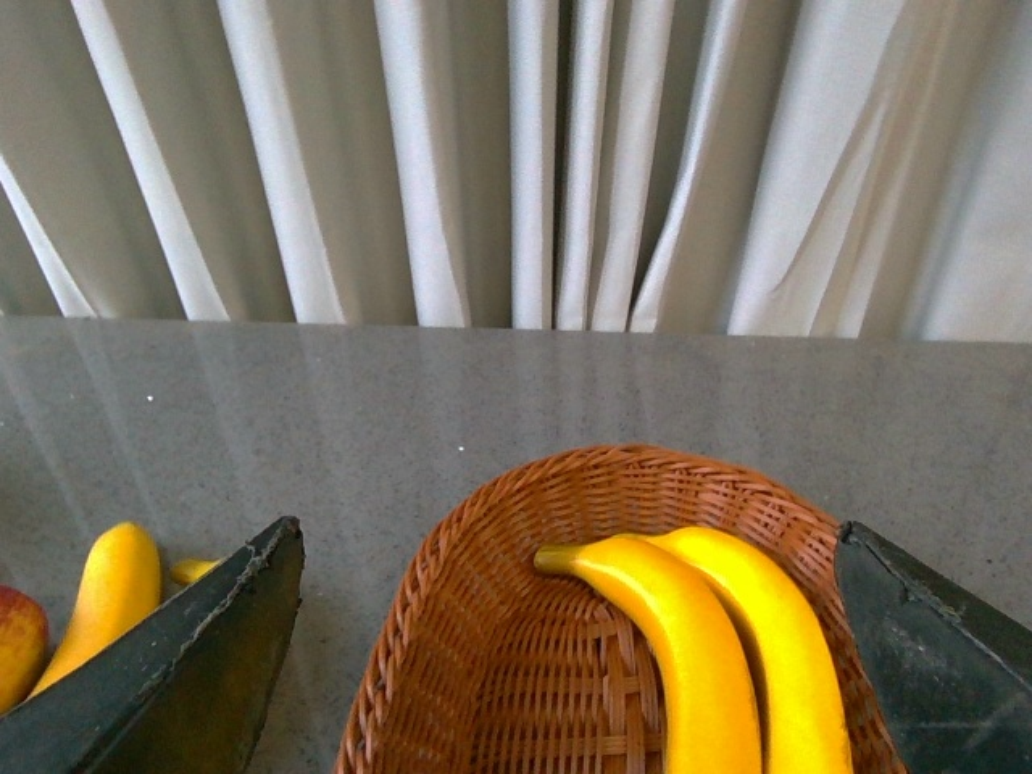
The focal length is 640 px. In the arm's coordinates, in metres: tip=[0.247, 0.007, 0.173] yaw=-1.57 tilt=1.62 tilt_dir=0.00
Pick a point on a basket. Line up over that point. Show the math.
Basket: pixel (503, 668)
Going straight down, the gripper lands: below the picture
Error right in the picture ≈ -0.021 m
Error up in the picture ≈ 0.150 m
Picture right, in the arm's axes = (cos(yaw), sin(yaw)) = (cos(-1.57), sin(-1.57)) = (0.001, -1.000)
Picture up, in the arm's axes = (-sin(yaw), cos(yaw)) = (1.000, 0.001)
Move = error right * picture right + error up * picture up = -0.021 * (0.001, -1.000) + 0.150 * (1.000, 0.001) = (0.150, 0.021) m
Goal = tip + move = (0.247, 0.007) + (0.150, 0.021) = (0.397, 0.028) m
Distance to move = sqrt(0.150^2 + 0.021^2) = 0.151 m
Lined up to begin with (within 0.02 m)? 0.151 >= 0.02, so no
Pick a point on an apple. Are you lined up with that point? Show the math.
Apple: pixel (29, 640)
Going straight down, the gripper lands: below the picture
Error right in the picture ≈ -0.248 m
Error up in the picture ≈ 0.140 m
Picture right, in the arm's axes = (cos(yaw), sin(yaw)) = (cos(-1.57), sin(-1.57)) = (0.001, -1.000)
Picture up, in the arm's axes = (-sin(yaw), cos(yaw)) = (1.000, 0.001)
Move = error right * picture right + error up * picture up = -0.248 * (0.001, -1.000) + 0.140 * (1.000, 0.001) = (0.140, 0.248) m
Goal = tip + move = (0.247, 0.007) + (0.140, 0.248) = (0.387, 0.255) m
Distance to move = sqrt(0.140^2 + 0.248^2) = 0.285 m
Lined up (within 0.02 m)? 0.285 >= 0.02, so no
